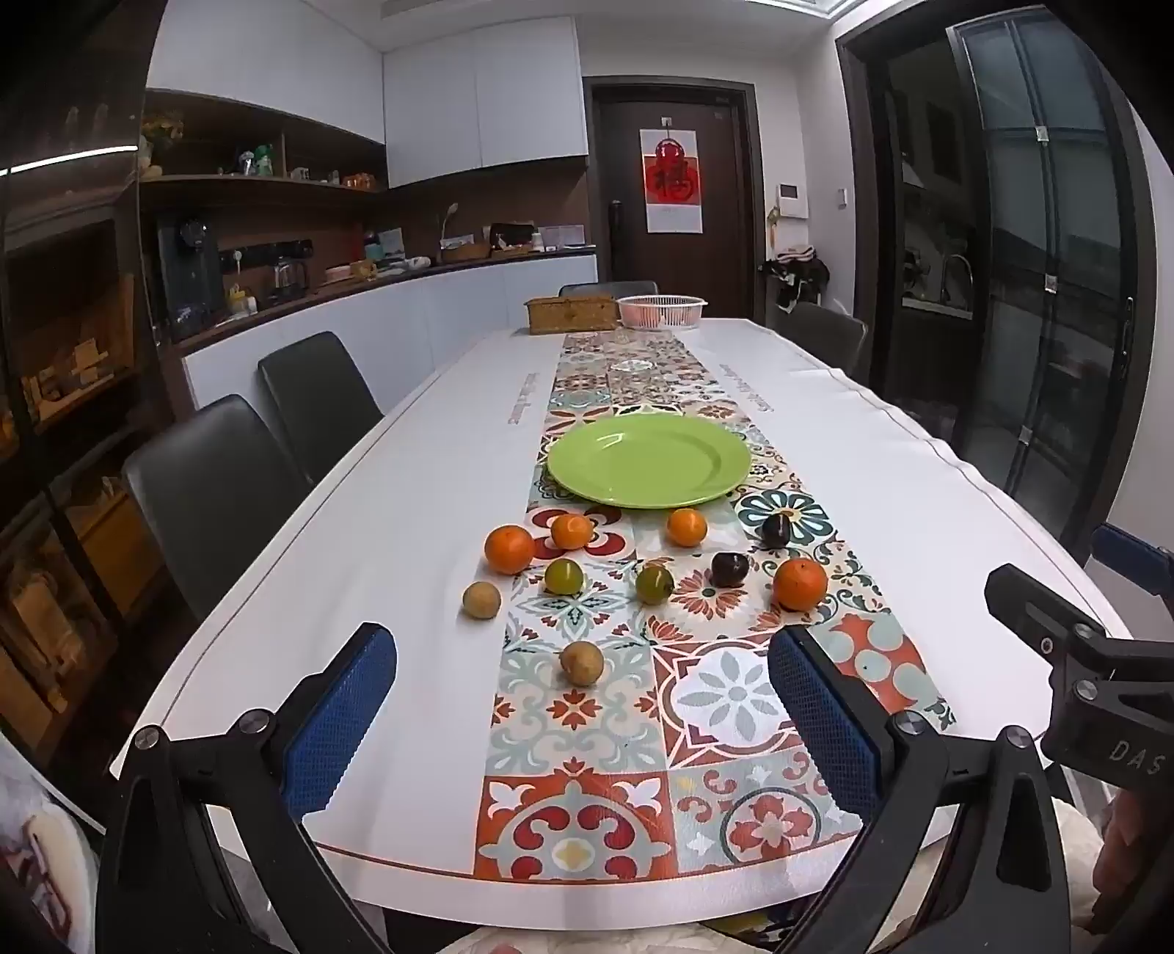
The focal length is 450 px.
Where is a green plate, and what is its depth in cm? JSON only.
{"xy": [646, 461], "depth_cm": 49.5}
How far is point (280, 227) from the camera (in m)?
1.336
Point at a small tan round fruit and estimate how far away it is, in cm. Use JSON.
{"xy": [580, 660], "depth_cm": 25.1}
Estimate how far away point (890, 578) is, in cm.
30.6
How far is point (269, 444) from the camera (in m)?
0.807
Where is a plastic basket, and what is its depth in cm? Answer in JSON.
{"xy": [650, 312], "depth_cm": 118.6}
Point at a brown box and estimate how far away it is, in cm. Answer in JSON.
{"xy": [593, 312], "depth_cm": 120.8}
